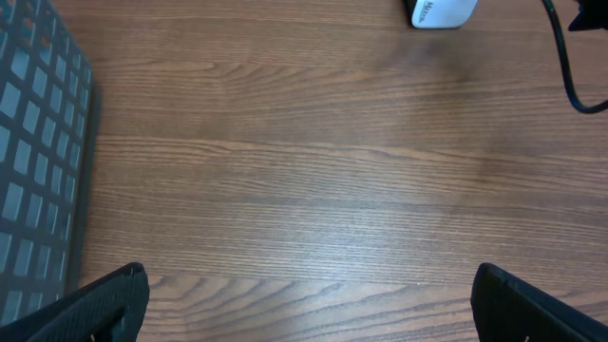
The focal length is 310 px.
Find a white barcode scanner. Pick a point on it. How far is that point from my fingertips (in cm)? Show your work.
Where the fingertips would meet: pixel (301, 280), depth ≈ 9.5 cm
White barcode scanner: pixel (435, 13), depth ≈ 45.1 cm
Ahead = object depth − fingertip depth = 45.1 − 9.5 = 35.6 cm
Right of the fingertips ≈ 19.3 cm
Down from the fingertips ≈ -26.6 cm
Distance = √(ahead² + right² + down²) = √(35.6² + 19.3² + (-26.6)²) = 48.5 cm
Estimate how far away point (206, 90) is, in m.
0.41
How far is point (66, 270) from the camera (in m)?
0.28
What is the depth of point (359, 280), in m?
0.32
